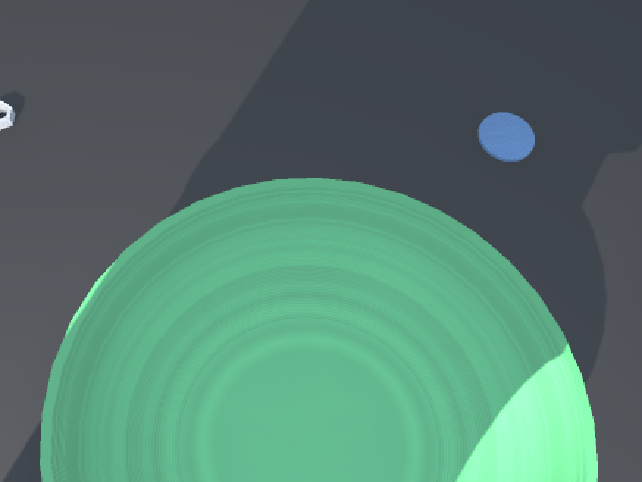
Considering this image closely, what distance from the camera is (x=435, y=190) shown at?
295mm

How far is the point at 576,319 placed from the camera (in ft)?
0.907

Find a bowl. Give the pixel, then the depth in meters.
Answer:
(315, 426), 0.240 meters

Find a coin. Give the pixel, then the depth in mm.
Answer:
(506,137), 309 mm

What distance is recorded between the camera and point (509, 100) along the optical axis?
321 millimetres

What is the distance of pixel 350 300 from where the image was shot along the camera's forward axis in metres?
0.258

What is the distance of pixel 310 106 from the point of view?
0.306 metres

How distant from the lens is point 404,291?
255 millimetres

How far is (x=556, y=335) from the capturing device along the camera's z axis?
0.735 feet

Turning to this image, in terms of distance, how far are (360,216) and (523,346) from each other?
0.070 metres

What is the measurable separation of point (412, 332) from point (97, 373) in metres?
0.112

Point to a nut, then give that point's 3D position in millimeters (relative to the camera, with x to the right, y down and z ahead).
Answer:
(0, 109), at (-132, -54, 283)

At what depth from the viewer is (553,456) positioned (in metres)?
0.220

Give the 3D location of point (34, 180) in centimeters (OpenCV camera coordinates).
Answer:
(-11.4, -2.4, 27.3)

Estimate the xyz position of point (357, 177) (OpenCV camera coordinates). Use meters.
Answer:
(0.015, -0.026, 0.293)
